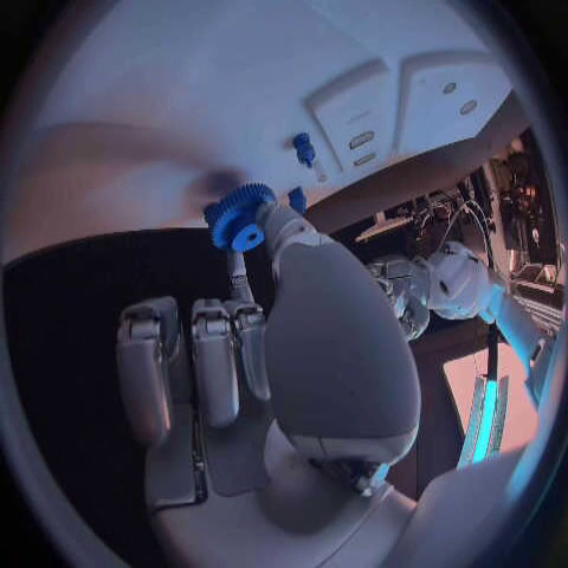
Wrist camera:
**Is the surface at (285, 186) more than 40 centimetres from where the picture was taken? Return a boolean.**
False

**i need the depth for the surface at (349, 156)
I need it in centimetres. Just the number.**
13

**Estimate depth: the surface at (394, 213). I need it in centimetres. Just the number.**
124

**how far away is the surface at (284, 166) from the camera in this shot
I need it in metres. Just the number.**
0.14

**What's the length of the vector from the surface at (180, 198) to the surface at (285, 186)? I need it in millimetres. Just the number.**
116

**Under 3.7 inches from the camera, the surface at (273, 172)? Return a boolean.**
False

